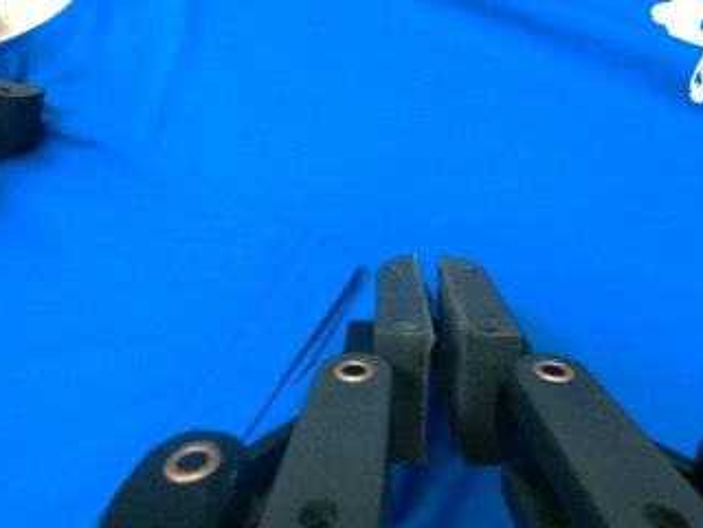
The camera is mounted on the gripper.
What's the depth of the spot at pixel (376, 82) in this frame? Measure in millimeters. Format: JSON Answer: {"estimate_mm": 167}
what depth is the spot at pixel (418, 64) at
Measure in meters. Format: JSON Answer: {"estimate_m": 0.167}
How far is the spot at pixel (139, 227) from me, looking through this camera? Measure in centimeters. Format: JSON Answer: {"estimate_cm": 15.2}
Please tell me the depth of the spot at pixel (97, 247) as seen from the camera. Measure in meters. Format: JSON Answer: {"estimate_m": 0.152}
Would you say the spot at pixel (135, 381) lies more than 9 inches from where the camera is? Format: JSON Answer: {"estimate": false}
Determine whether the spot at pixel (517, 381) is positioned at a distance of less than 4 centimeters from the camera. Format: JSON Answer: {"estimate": false}
